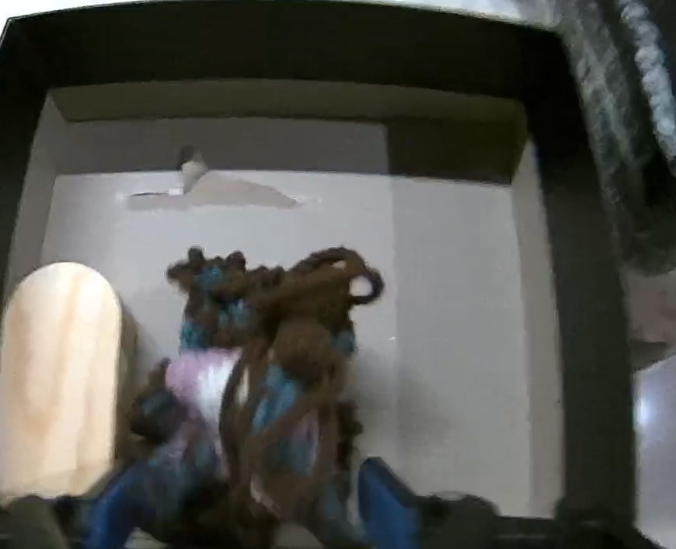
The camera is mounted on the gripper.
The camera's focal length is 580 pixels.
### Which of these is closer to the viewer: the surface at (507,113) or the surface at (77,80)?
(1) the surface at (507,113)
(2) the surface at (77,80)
2

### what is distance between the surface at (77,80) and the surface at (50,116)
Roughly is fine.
0.02 m

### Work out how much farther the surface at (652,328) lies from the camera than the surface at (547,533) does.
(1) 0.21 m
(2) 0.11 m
1

